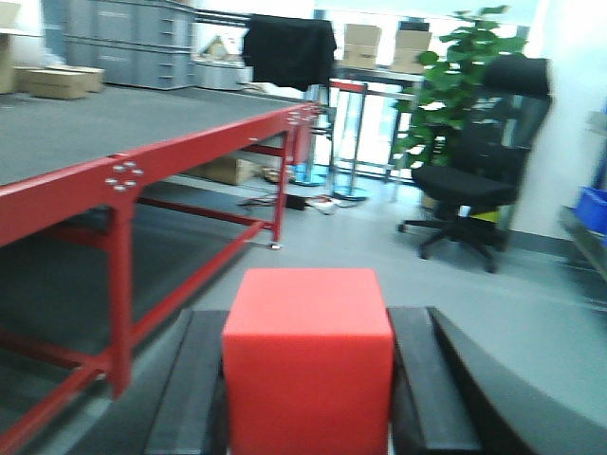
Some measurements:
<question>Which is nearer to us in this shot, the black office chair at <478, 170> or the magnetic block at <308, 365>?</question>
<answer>the magnetic block</answer>
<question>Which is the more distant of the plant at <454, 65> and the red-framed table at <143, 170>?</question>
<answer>the plant</answer>
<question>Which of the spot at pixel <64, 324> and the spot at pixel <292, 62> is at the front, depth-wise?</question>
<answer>the spot at pixel <64, 324></answer>
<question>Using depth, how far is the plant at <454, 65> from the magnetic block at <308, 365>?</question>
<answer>3.66 m</answer>
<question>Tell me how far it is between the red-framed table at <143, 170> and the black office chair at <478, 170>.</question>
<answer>2.31 m</answer>
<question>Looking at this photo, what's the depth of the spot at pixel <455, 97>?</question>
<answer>3.28 m</answer>
